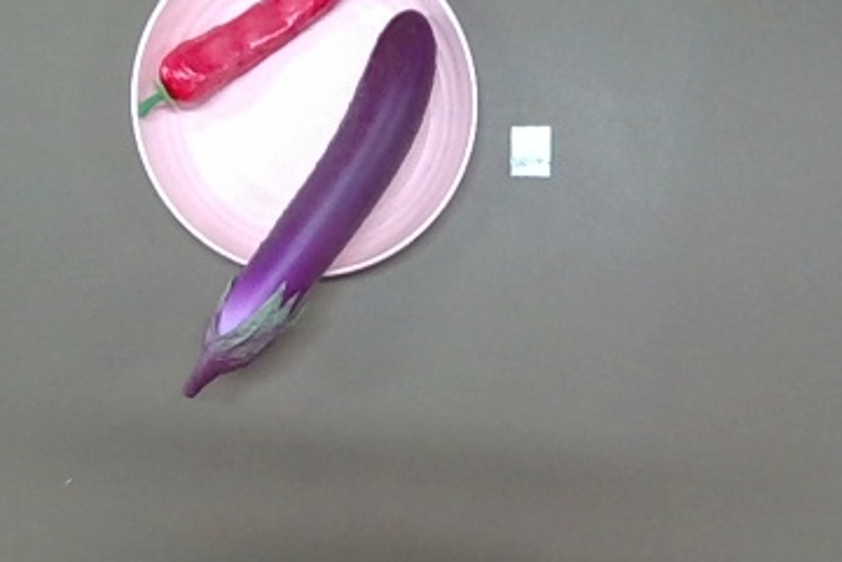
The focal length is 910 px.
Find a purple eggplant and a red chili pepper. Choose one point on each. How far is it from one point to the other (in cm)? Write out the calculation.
Purple eggplant: at (356, 169), depth ~ 49.6 cm
Red chili pepper: at (216, 57), depth ~ 51.3 cm
Offset across the image ~ 10.6 cm
Depth offset = 51.3 - 49.6 = 1.7 cm
Distance = sqrt(offset across the image**2 + depth offset**2) = sqrt(10.6**2 + 1.7**2) = 10.7 cm
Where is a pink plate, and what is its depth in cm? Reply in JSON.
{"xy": [228, 158], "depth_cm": 54.1}
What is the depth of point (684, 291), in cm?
55.6
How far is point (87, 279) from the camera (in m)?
0.551
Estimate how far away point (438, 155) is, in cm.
53.4
